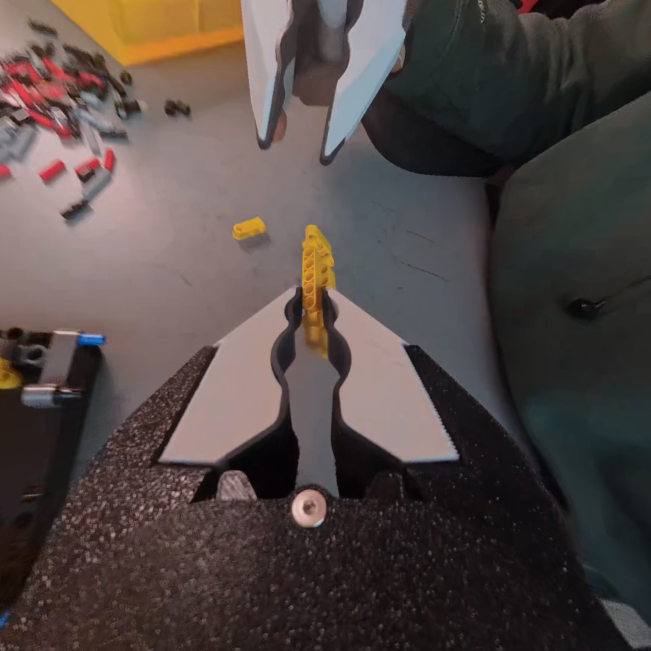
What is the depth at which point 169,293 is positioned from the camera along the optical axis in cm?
17.1

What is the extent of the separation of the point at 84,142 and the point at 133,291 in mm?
113

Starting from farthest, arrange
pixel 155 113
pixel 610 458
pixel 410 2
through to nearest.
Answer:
pixel 155 113 > pixel 610 458 > pixel 410 2

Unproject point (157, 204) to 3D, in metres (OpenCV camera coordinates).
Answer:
(-0.110, -0.079, 0.189)

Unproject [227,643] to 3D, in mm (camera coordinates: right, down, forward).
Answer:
(-13, 41, 39)

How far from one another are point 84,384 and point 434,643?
15.1 centimetres

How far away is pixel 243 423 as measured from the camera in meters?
0.071

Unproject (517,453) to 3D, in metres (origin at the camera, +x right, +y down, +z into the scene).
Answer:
(0.042, 0.028, 0.067)

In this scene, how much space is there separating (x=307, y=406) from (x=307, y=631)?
0.136 meters

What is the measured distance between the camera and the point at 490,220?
0.316 m

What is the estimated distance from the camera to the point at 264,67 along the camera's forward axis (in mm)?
124

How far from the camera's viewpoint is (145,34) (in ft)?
0.651

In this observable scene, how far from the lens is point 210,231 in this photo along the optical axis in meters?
0.196

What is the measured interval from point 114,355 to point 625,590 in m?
0.318

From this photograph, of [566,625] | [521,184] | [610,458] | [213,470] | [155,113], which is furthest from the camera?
[521,184]

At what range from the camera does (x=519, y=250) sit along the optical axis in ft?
0.826

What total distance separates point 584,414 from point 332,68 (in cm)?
26.3

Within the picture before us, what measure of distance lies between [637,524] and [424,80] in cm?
33.9

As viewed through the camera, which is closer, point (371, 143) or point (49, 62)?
point (49, 62)

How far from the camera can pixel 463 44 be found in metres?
0.232

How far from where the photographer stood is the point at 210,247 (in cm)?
19.1

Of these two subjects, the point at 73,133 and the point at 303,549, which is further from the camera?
the point at 73,133

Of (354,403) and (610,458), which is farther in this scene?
(610,458)
